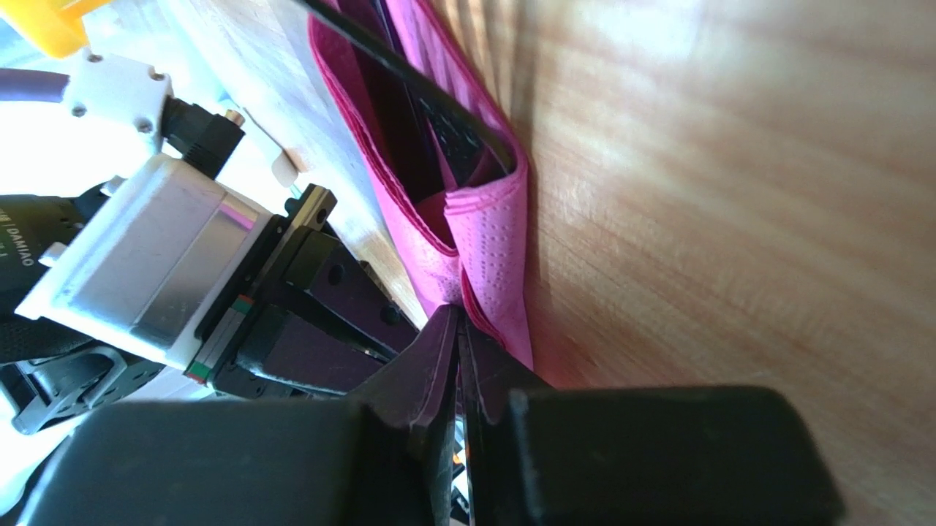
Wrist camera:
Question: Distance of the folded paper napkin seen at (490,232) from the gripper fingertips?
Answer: Roughly 3 inches.

